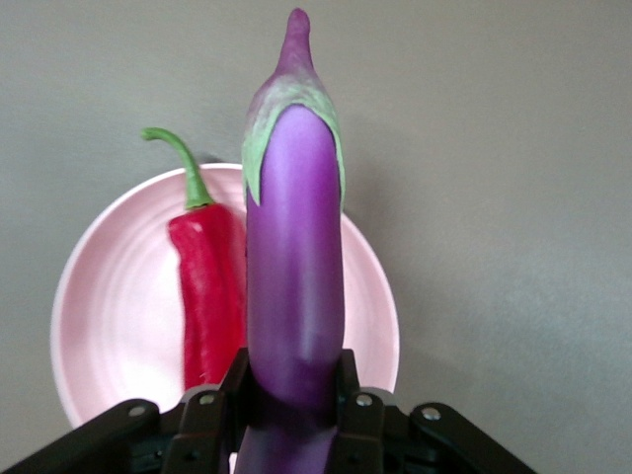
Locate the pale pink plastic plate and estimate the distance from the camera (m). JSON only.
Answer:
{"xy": [119, 316], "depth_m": 0.237}

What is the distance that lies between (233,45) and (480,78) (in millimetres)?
153

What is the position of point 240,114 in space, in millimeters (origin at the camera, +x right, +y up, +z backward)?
(-49, 80, -240)

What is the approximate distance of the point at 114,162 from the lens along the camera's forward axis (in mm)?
247

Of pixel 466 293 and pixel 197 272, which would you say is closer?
pixel 197 272

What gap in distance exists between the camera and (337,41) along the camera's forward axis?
0.769 ft

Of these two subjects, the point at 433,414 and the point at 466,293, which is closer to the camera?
the point at 433,414

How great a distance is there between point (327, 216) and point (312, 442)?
72mm

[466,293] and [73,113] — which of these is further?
[73,113]

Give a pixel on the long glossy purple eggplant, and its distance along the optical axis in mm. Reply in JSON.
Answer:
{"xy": [293, 276], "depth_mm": 120}

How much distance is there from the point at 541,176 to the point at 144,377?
270mm

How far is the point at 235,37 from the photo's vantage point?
24.0 cm

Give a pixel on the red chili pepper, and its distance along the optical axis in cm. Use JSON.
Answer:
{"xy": [206, 296], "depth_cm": 19.9}

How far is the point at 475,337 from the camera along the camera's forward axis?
22.7 cm

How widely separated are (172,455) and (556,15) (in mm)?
286

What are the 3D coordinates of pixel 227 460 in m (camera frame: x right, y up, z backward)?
(-0.025, -0.059, -0.103)

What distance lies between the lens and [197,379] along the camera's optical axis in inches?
7.94

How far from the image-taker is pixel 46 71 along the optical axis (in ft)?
0.82

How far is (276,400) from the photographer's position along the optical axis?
0.12m

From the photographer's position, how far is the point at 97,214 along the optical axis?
0.25m
